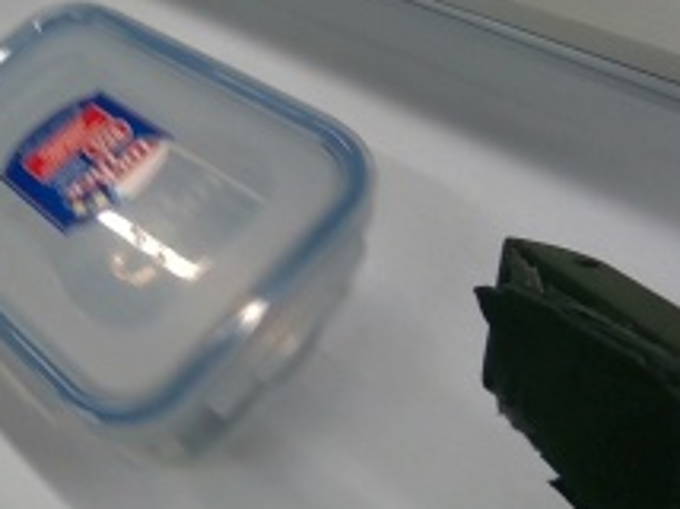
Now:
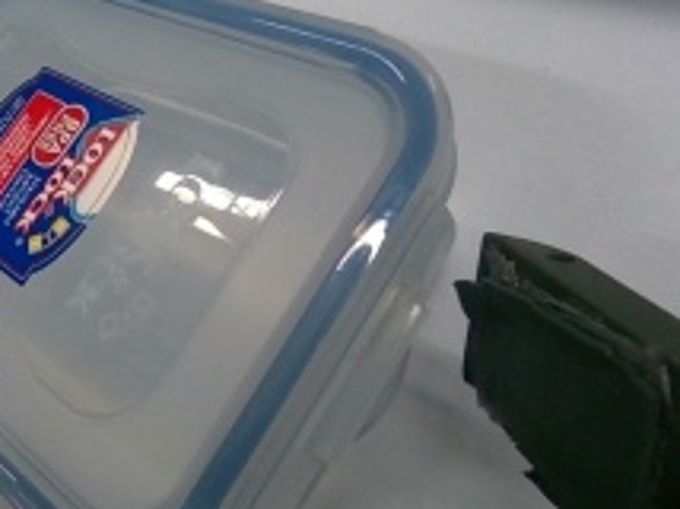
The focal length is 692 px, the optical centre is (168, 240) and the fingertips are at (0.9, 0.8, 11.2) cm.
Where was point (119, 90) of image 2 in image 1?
[154, 118]
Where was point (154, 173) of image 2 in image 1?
[173, 179]
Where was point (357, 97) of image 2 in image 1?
[318, 159]
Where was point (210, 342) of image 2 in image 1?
[192, 295]
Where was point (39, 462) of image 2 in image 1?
[57, 348]
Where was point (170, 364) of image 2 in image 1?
[165, 301]
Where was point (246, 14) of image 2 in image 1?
[249, 87]
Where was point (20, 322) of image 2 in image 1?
[57, 257]
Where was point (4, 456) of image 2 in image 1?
[31, 342]
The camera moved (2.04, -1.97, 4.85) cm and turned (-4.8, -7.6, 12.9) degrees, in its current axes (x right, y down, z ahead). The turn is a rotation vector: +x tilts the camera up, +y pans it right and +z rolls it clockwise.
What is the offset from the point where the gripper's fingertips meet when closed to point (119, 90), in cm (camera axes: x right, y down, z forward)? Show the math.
Match in image 1: (154, 118)
Lens distortion: small
With the camera's turn undone = (154, 118) rotated by (4.8, 7.6, -12.9) degrees = (212, 53)
Shift in x = 212 − 119 = 93 px
Pixels from centre = 212 − 168 = 44 px
Depth = (focal length × move right − pixels from centre × move ahead) ÷ shift = (692 × 2.04 − 44 × 4.85) ÷ 93 = (1411.68 − 213.4) ÷ 93 = 1198.28 ÷ 93 = 12.9 cm
Right of the camera = (x − centre x) × depth ÷ focal length = (119 − 168) × 12.9 ÷ 692 = -0.9 cm
Down from the camera = (y − centre y) × depth ÷ focal length = (90 − 240) × 12.9 ÷ 692 = -2.8 cm
From the fingertips = (right, down, depth) − fingertips = (-0.9, -2.8, 12.9) − (0.9, 0.8, 11.2) = (-1.8, -3.6, 1.7) cm
Between the fingers? no
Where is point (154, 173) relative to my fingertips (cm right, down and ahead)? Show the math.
Match in image 1: (173, 179)
Lens distortion: small
With the camera's turn undone = (173, 179) rotated by (4.8, 7.6, -12.9) degrees = (245, 110)
Shift in x = 245 − 154 = 91 px
Pixels from centre = 245 − 168 = 77 px
Depth = (focal length × move right − pixels from centre × move ahead) ÷ shift = (692 × 2.04 − 77 × 4.85) ÷ 91 = (1411.68 − 373.45) ÷ 91 = 1038.23 ÷ 91 = 11.4 cm
Right of the camera = (x − centre x) × depth ÷ focal length = (154 − 168) × 11.4 ÷ 692 = -0.2 cm
Down from the camera = (y − centre y) × depth ÷ focal length = (173 − 240) × 11.4 ÷ 692 = -1.1 cm
From the fingertips = (right, down, depth) − fingertips = (-0.2, -1.1, 11.4) − (0.9, 0.8, 11.2) = (-1.1, -1.9, 0.2) cm
Between the fingers? maybe
